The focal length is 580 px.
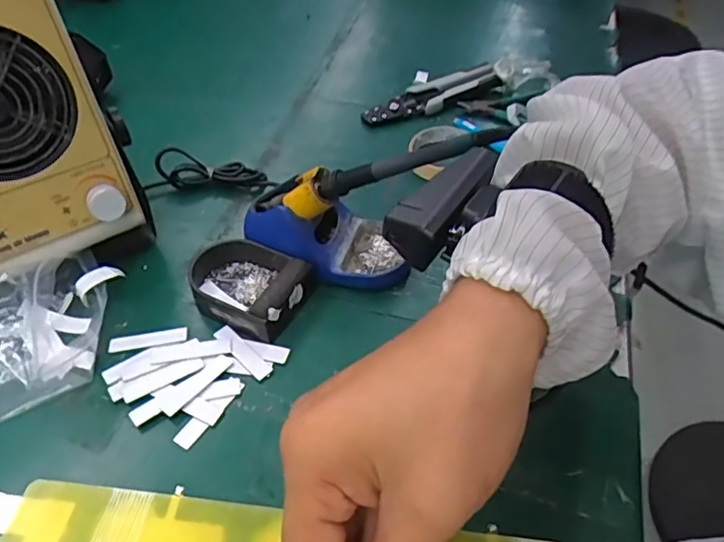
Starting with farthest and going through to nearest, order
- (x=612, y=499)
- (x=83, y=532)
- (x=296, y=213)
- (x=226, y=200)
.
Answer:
(x=226, y=200) → (x=296, y=213) → (x=612, y=499) → (x=83, y=532)

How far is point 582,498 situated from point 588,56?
74.2cm

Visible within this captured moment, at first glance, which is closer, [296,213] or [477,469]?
[477,469]

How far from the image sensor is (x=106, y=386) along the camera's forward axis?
1.495 ft

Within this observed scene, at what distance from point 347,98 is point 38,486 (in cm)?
57.7

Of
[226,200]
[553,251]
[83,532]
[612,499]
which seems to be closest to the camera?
[553,251]

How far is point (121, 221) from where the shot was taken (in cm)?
50.3

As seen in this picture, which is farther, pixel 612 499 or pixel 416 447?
pixel 612 499

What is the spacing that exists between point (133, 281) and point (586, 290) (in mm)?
430

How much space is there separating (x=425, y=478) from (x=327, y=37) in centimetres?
76.5

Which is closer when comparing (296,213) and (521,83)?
(296,213)

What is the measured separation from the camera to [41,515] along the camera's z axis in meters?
0.254

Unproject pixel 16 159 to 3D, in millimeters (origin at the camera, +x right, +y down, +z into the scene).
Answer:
(-265, -85, 443)

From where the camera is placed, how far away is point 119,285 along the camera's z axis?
1.697ft

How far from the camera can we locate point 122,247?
0.539m

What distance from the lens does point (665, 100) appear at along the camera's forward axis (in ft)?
0.998

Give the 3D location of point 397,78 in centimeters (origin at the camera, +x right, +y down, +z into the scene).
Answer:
(4.6, -25.0, 74.9)

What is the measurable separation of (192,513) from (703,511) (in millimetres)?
1076

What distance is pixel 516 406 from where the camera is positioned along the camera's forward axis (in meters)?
0.197

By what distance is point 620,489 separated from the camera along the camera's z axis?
39.2 cm

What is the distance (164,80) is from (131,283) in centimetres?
37.1

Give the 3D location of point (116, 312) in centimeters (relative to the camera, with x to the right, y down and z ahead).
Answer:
(-21.4, 3.6, 50.3)

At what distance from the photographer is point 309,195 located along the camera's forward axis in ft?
1.574
